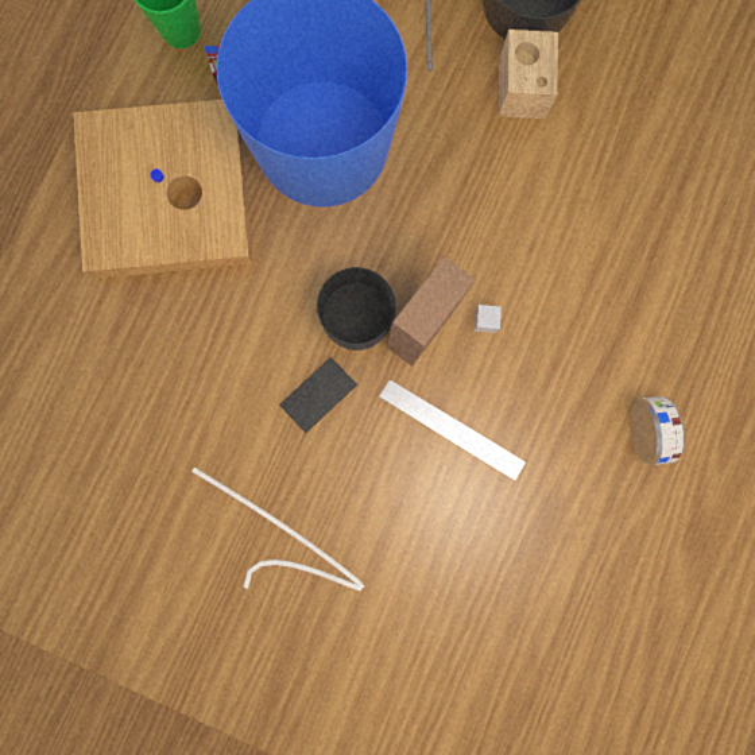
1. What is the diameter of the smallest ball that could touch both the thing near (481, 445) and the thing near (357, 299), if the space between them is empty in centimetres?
5.0 cm
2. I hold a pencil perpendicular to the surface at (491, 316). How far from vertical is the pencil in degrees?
0 deg
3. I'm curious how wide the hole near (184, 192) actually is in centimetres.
4.7 cm
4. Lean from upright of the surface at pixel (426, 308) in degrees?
90 deg
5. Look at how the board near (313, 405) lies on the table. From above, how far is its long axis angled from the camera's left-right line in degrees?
44 deg
